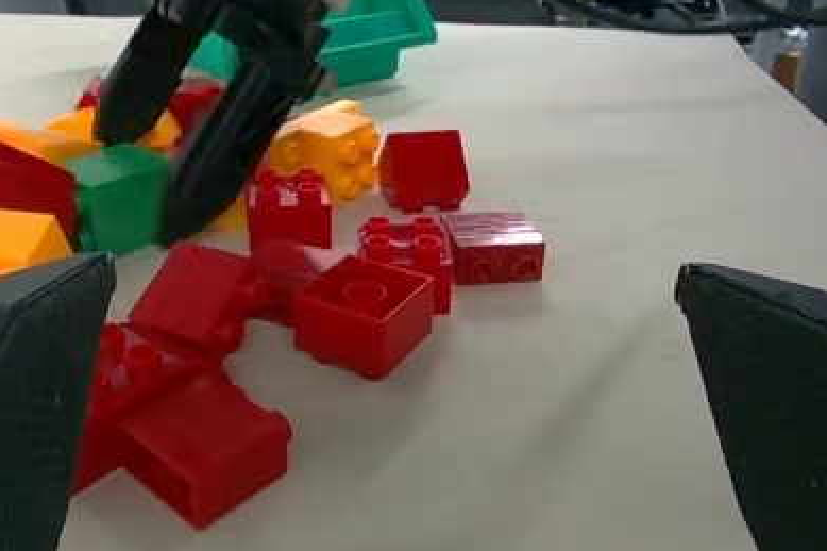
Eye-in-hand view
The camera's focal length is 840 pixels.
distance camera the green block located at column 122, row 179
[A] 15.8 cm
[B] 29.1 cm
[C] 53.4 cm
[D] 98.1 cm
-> B
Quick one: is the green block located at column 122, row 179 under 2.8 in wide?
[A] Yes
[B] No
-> A
